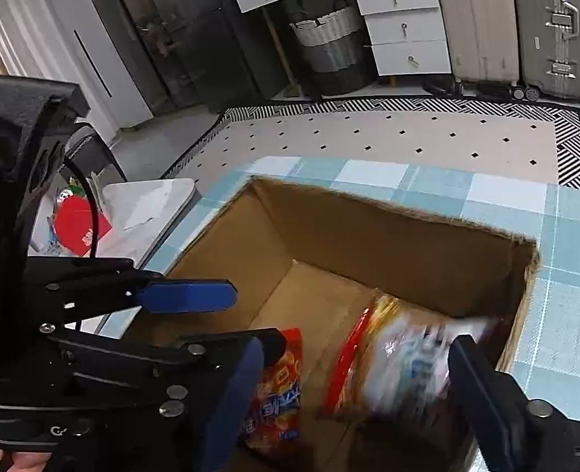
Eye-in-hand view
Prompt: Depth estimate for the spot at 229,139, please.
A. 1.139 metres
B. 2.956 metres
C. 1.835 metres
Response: C. 1.835 metres

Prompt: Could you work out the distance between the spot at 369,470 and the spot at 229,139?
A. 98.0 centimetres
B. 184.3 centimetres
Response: B. 184.3 centimetres

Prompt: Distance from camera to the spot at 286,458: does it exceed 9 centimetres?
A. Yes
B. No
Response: A. Yes

